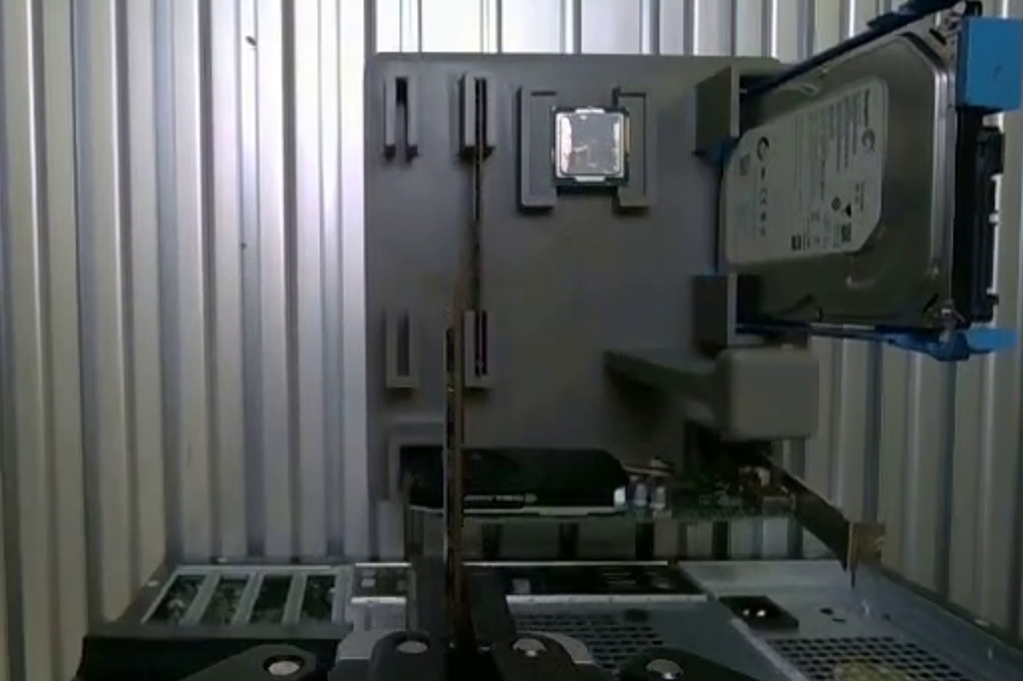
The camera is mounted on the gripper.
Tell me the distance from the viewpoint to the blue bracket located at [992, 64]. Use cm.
~23.0 centimeters
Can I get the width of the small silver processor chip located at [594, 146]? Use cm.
~3.3 centimeters
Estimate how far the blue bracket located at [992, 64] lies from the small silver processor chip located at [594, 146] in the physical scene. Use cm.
~16.1 centimeters
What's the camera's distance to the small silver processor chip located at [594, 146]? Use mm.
~367 millimeters
